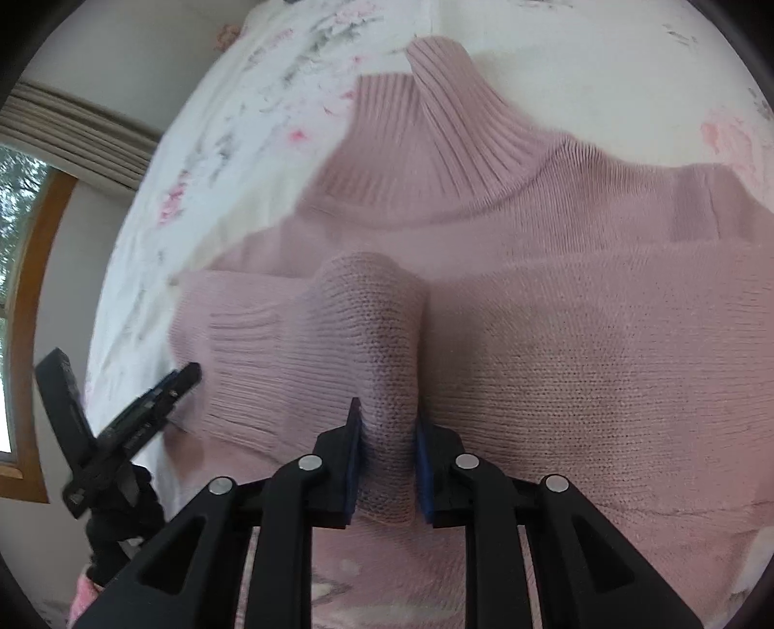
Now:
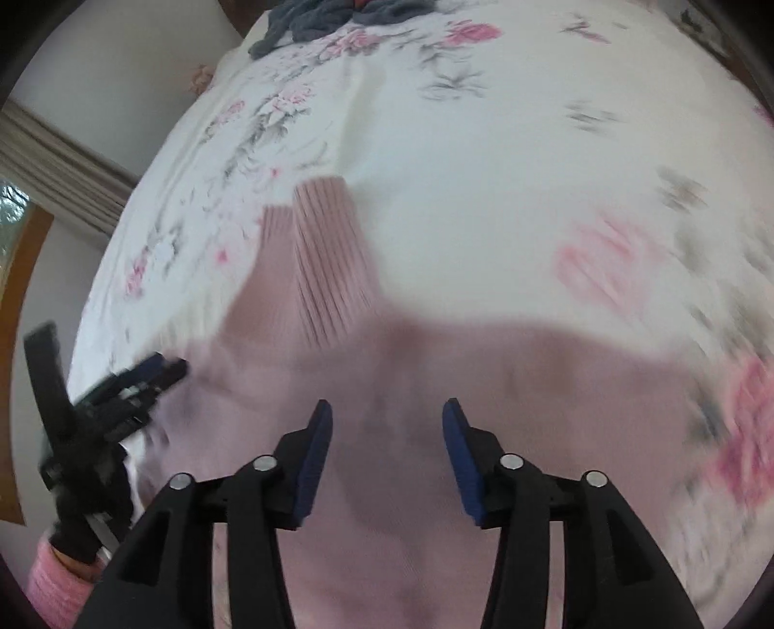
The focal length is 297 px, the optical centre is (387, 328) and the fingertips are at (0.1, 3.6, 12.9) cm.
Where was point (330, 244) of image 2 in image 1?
[463, 93]
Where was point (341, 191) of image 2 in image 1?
[461, 52]
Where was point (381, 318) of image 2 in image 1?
[558, 154]
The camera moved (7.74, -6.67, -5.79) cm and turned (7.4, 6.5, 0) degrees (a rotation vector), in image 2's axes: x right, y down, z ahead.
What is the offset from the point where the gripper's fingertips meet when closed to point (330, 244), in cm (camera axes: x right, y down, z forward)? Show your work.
Match in image 1: (463, 93)
Lens distortion: too large to triangulate
Depth by eye ~ 22.3 cm
Right of the camera ~ -4.5 cm
Down from the camera ~ -6.6 cm
From the fingertips = (right, down, depth) - fingertips = (-4.5, -6.6, 22.3) - (0.1, 3.6, 12.9) = (-4.6, -10.2, 9.4) cm
Would closing now pinch that exact spot? no
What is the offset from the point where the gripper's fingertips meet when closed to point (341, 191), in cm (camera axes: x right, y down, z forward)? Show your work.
Match in image 1: (461, 52)
Lens distortion: too large to triangulate
Depth by eye ~ 23.3 cm
Right of the camera ~ -3.9 cm
Down from the camera ~ -11.8 cm
From the fingertips = (right, down, depth) - fingertips = (-3.9, -11.8, 23.3) - (0.1, 3.6, 12.9) = (-4.0, -15.4, 10.4) cm
Would closing now pinch that exact spot? no
